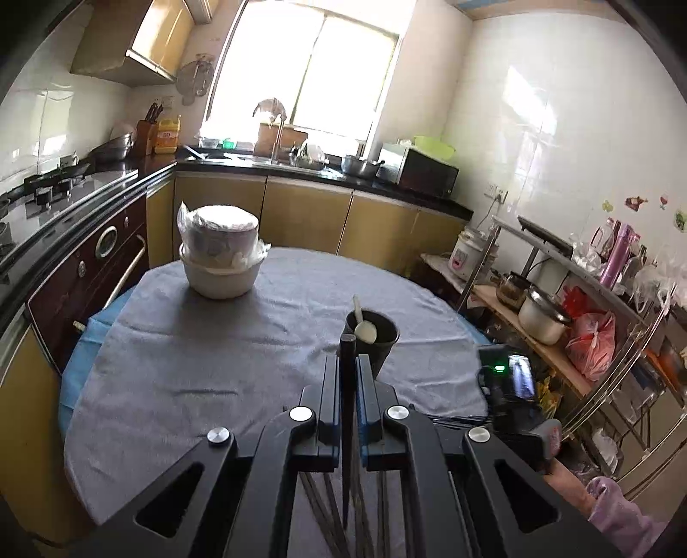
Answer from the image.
[INFO] closer: the dark chopstick at column 348, row 356 or the grey cloth at column 215, row 356: dark chopstick
[INFO] the point at column 166, row 398 camera depth (inches): 10.8
[INFO] 3D distance between the black utensil cup at column 383, row 350 and the dark chopstick at column 348, row 356 (inches): 9.7
[INFO] depth diff the black utensil cup at column 383, row 350 - the point at column 519, row 415 (inches): 7.4
[INFO] the point at column 495, row 196 distance from the grey cloth at column 215, row 356 (inches): 64.8
